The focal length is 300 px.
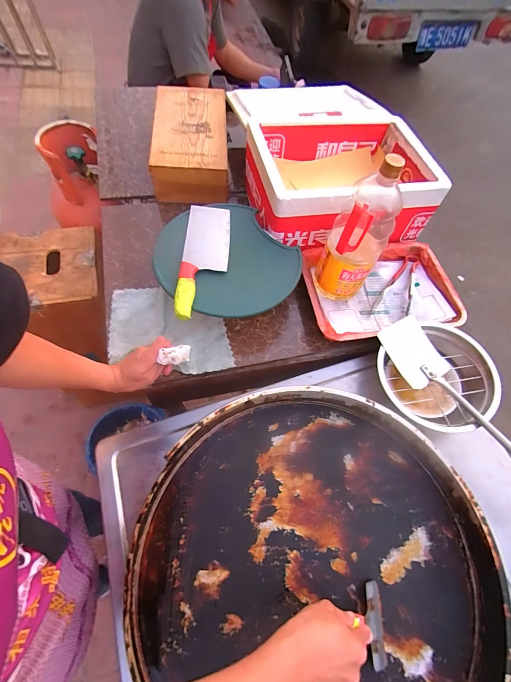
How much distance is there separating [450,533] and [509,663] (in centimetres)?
15.0

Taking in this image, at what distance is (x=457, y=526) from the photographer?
0.45 metres

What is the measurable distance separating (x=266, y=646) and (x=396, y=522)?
291mm

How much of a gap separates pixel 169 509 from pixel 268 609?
21.0cm

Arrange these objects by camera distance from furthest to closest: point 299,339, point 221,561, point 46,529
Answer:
point 299,339 > point 221,561 > point 46,529

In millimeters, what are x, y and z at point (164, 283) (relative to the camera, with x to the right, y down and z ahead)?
(-173, -105, 594)

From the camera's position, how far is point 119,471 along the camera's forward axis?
1.787 ft

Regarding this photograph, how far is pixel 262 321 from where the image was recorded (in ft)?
2.22

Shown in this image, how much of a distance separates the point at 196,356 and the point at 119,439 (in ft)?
0.70

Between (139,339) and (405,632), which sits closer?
(405,632)

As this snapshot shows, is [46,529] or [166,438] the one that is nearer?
[46,529]

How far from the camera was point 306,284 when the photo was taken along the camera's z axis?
681 mm

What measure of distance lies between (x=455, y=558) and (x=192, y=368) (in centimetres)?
55.1

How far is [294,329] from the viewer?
2.201ft

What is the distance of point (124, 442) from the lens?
0.57 meters

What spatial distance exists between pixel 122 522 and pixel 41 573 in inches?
5.44

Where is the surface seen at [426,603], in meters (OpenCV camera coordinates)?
(0.255, 0.393, 0.402)

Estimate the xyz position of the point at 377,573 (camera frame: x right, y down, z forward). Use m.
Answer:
(0.188, 0.360, 0.424)

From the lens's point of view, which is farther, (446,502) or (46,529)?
(446,502)

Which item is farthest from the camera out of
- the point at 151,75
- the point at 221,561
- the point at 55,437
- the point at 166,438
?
the point at 151,75

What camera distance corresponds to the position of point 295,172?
864 mm

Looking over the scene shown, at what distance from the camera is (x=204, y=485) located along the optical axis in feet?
1.61

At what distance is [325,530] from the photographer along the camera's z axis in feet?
1.50
